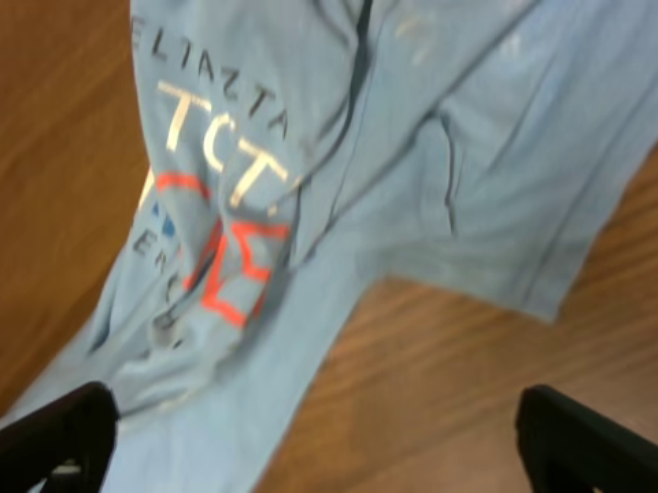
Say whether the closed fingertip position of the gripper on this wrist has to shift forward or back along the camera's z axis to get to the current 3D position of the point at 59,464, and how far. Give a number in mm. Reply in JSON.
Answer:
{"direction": "back", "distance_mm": 20}

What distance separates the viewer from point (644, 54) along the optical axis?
19.2 centimetres

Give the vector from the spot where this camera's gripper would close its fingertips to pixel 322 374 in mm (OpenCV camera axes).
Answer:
(-1, 40, 164)

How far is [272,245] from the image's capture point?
0.822 feet

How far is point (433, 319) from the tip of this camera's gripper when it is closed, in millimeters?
152

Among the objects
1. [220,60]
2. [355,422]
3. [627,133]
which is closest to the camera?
[627,133]

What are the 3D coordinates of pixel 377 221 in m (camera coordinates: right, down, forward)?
(0.026, -0.013, 0.237)

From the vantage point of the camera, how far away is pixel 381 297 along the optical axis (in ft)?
0.794

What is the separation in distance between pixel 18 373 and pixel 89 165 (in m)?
0.180

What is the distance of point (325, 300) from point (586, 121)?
154 mm

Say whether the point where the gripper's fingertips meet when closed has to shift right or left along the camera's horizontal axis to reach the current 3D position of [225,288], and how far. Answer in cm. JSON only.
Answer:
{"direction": "left", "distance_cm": 6.0}

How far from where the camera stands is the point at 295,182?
0.233 m

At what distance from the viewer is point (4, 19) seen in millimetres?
296

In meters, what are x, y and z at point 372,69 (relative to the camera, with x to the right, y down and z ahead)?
(0.021, -0.087, 0.218)

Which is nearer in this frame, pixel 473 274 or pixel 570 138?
pixel 570 138

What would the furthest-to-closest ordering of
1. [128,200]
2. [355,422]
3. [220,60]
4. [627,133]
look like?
[128,200] > [355,422] > [220,60] > [627,133]

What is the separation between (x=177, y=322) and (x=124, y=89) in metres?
0.151

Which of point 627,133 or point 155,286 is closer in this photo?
point 627,133

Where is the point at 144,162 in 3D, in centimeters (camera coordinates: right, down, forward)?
(-11.6, -5.3, 27.6)

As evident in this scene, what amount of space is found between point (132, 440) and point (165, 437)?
2.9cm

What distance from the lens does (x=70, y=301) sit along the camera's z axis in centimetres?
31.0

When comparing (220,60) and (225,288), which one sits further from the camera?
(225,288)

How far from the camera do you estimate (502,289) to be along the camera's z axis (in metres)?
0.223

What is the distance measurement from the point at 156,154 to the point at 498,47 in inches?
7.29

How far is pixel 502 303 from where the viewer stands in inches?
8.82

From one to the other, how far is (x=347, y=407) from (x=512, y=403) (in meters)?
0.088

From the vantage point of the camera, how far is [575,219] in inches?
8.22
